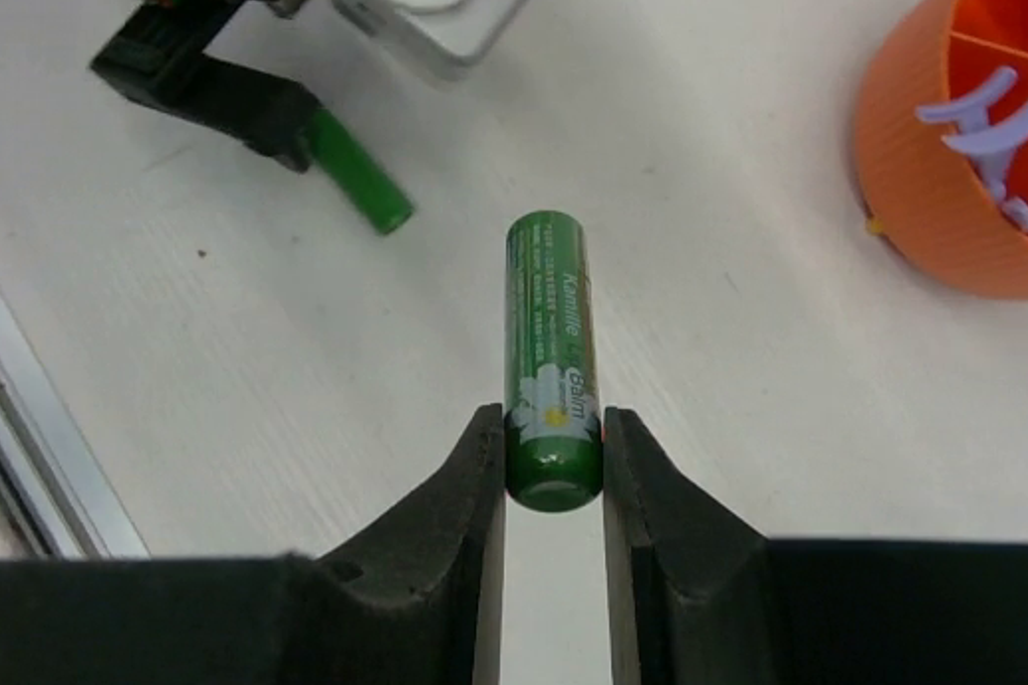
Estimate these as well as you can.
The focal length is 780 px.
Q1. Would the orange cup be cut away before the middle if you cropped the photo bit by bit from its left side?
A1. No.

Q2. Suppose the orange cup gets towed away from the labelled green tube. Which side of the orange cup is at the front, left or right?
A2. Right.

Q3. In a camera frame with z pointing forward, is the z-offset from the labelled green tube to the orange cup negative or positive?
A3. Positive.

